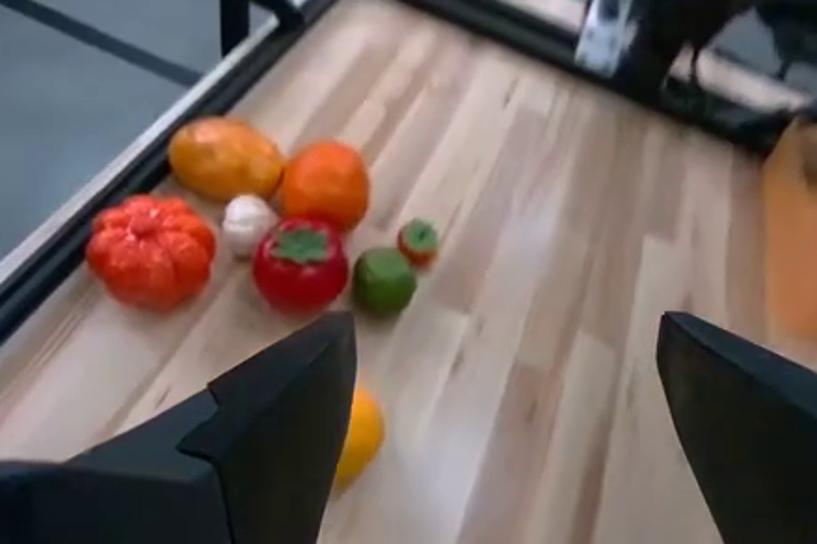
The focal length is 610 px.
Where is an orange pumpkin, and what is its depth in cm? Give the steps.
Location: (151, 248)
Edges: (136, 307), (163, 198)
Size in pixels = √((163 - 136)² + (307 - 198)²) = 112 px
True size ≈ 7.5 cm
Depth = focal length × true size / size in pixels = 610 × 7.5 / 112 = 40.8 cm
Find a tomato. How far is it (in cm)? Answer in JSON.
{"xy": [302, 261], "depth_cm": 40.7}
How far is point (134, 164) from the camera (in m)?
0.48
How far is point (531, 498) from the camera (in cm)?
41.2
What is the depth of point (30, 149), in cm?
151.3
